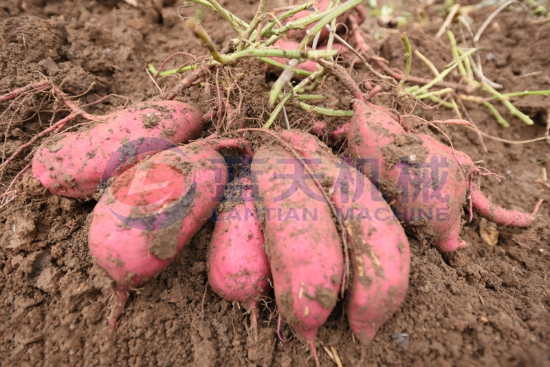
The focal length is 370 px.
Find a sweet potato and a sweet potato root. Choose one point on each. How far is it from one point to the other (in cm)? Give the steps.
Sweet potato: at (297, 241), depth ≈ 30.4 cm
Sweet potato root: at (363, 240), depth ≈ 31.5 cm
Difference across the image ≈ 5.7 cm
Depth difference = 31.5 − 30.4 = 1.1 cm
Distance = √(difference across the image² + depth difference²) = √(5.7² + 1.1²) = 5.8 cm
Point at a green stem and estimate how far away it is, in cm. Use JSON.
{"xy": [278, 54], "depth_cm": 33.7}
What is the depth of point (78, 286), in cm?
34.3
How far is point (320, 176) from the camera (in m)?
0.34
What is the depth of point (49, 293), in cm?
34.6
